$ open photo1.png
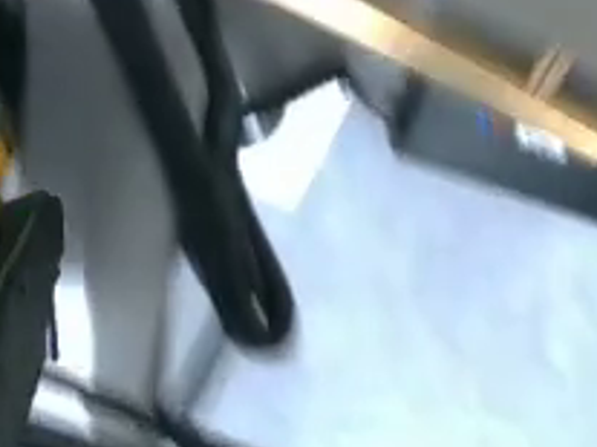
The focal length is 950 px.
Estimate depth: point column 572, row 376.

79.6 cm

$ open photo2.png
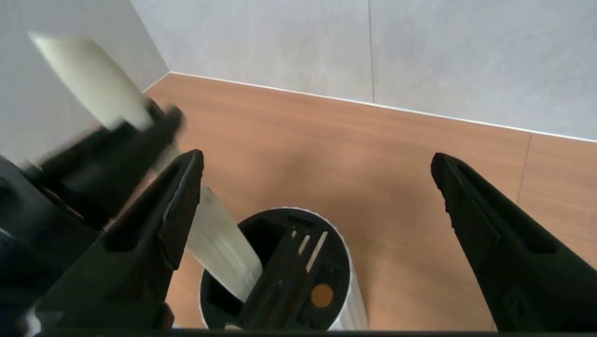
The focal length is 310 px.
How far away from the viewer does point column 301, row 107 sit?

80.7 cm

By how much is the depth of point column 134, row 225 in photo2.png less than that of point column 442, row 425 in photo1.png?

73.2 cm

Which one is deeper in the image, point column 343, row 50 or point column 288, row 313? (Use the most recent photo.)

point column 343, row 50

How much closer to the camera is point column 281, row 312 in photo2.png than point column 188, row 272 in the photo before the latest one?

23.1 cm

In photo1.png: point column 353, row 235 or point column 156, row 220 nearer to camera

point column 156, row 220

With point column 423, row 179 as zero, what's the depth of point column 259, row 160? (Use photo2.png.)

13.9 cm

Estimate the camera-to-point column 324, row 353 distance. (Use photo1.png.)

77.0 cm

